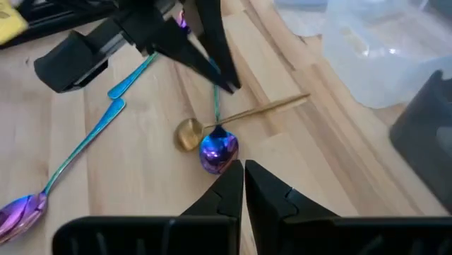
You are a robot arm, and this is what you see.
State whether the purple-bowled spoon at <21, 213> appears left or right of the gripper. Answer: left
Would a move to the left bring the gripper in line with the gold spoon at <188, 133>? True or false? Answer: true
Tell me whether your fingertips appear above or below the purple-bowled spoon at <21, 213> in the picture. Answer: above
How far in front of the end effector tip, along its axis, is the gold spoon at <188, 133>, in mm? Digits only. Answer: 159
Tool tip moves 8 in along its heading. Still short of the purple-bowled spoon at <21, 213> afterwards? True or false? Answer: false
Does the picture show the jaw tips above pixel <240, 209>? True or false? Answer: true
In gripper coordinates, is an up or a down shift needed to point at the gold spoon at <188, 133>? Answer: down
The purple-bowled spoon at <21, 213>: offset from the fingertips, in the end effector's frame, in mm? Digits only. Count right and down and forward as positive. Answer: (-212, 102, 86)
